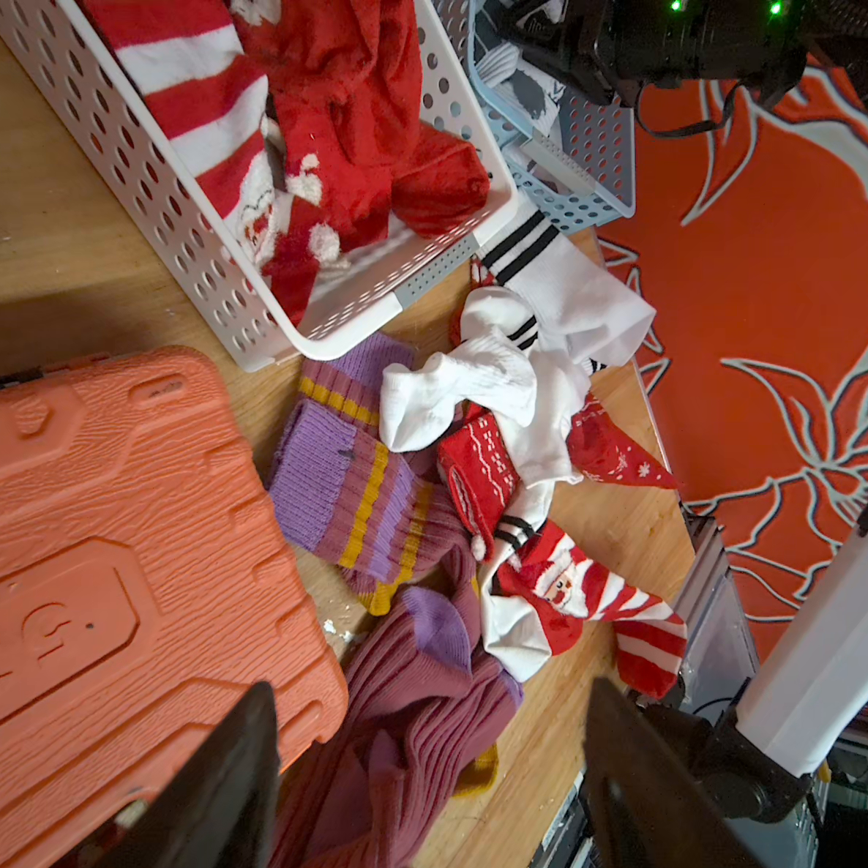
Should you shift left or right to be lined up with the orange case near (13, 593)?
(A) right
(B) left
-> B
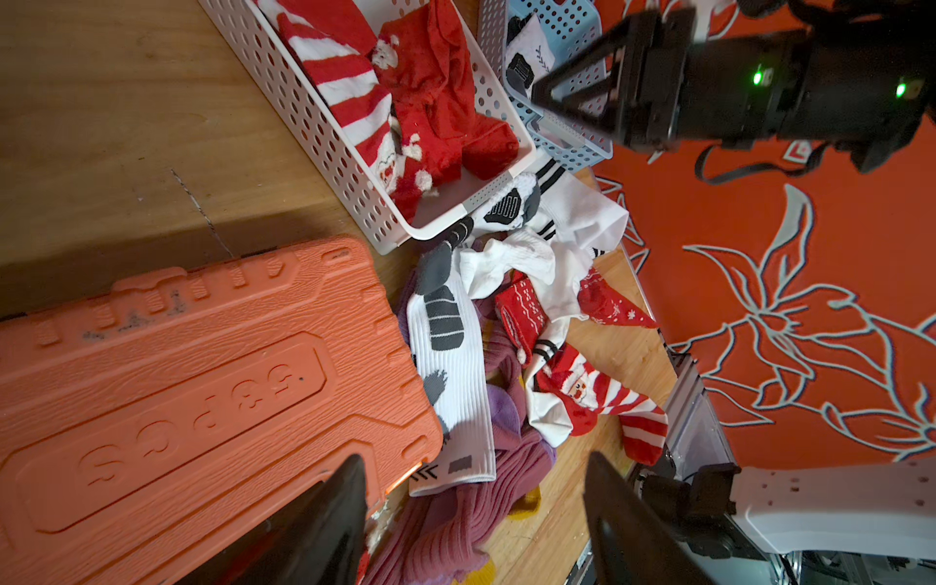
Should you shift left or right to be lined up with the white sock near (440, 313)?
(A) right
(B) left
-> B
